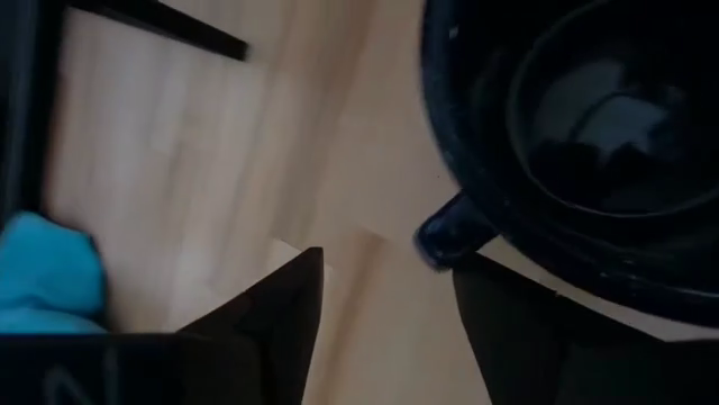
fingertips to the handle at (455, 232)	0.9 inches
